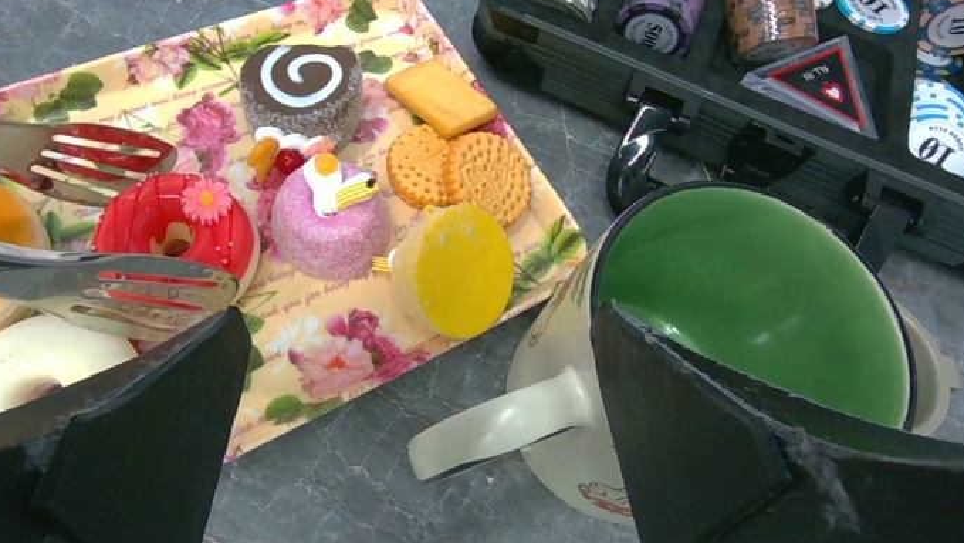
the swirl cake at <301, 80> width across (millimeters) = 55
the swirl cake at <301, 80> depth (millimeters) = 290
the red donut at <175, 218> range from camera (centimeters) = 26
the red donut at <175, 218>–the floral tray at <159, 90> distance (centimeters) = 10
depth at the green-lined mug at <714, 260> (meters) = 0.23
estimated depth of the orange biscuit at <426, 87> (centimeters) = 32
